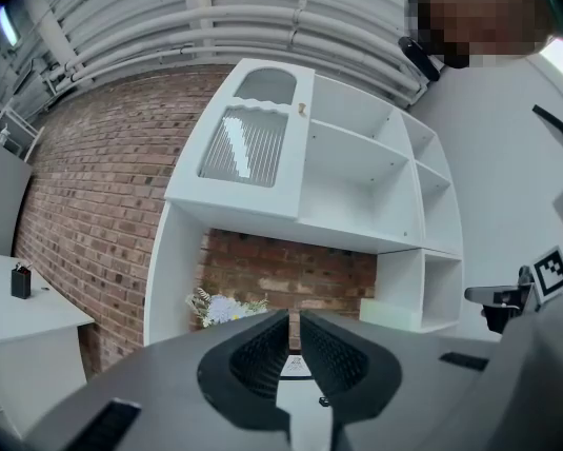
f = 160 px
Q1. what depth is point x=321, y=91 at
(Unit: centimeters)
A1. It's roughly 56.5 cm from the lens.

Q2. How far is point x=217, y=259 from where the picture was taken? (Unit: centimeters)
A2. 61.2 cm, roughly.

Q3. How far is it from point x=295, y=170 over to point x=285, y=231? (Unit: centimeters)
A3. Roughly 17.2 cm.

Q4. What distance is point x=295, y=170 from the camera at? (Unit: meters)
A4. 0.360 m or so.

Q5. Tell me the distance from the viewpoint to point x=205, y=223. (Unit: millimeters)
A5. Its depth is about 522 mm.

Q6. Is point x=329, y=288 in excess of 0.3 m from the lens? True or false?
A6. True

